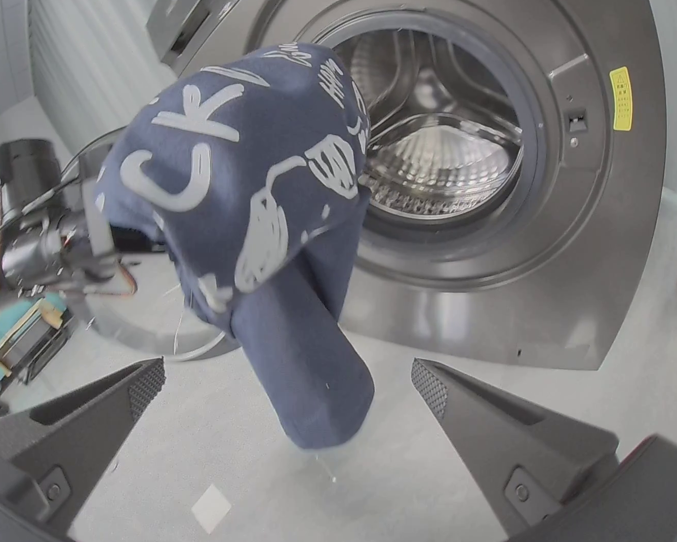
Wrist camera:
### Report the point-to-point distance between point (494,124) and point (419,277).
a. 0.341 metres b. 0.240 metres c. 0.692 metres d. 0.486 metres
a

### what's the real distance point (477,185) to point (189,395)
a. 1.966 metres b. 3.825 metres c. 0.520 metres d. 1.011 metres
d

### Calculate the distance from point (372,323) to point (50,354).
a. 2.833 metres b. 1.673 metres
a

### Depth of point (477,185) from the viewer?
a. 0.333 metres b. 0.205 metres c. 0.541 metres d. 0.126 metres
c

